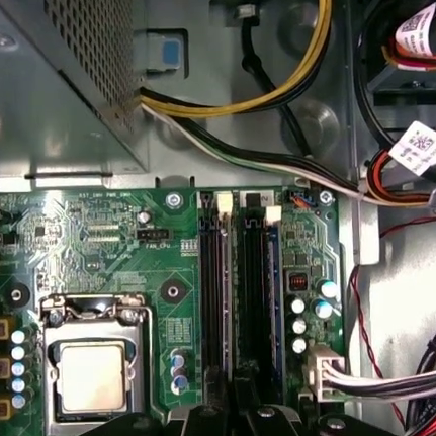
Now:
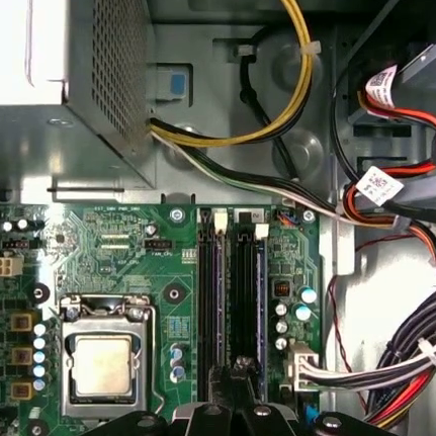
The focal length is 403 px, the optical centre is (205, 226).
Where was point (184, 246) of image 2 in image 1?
[183, 236]
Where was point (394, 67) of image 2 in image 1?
[432, 6]
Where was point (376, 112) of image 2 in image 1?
[410, 64]
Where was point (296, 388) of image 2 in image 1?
[320, 398]
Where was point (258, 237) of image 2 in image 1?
[269, 221]
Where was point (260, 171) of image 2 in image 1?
[268, 148]
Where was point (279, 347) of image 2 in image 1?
[297, 350]
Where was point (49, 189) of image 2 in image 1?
[27, 176]
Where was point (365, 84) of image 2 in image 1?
[394, 32]
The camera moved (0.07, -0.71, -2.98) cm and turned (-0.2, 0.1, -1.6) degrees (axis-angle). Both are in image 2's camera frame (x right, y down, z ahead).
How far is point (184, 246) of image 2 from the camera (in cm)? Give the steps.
Match in image 1: (183, 236)
Lens distortion: small
Corrected for the turn = (183, 236) rotated by (0.2, -0.1, 1.6) degrees = (182, 234)
Disparity in y = 234 - 246 = -12 px
Pixels from centre = 234 - 226 = 8 px
Depth = (focal length * move down - pixels from centre * move ahead) / disparity = (403 * (-0.71) - 8 * (-2.98)) / (-12) = (-286.13 - (-23.84)) / (-12) = -262.29 / (-12) = 21.9 cm
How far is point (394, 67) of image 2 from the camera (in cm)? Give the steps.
Match in image 1: (432, 6)
Lens distortion: too large to triangulate
Estimated depth: about 16.3 cm
